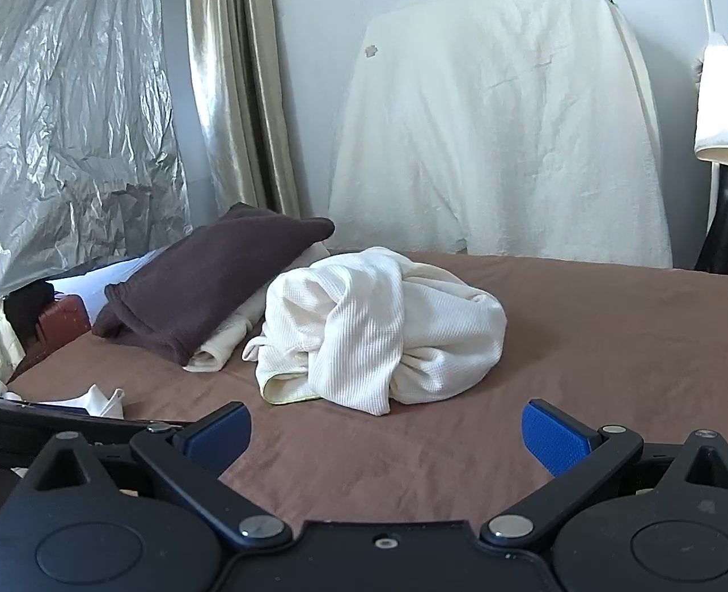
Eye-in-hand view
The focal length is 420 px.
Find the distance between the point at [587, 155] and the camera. 77.8 cm
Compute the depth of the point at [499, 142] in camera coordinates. 83.0 cm
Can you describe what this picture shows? A gripper with two open jaws faces a bundled cloth and a dark pillow on a brown fabric surface, with curtains and a large draped cover behind.
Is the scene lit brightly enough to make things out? Yes, it is well lit.
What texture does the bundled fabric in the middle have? It has a fine ribbed or waffle-like texture.
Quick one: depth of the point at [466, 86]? 82.9 cm
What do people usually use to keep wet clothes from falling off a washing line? Clothes pegs
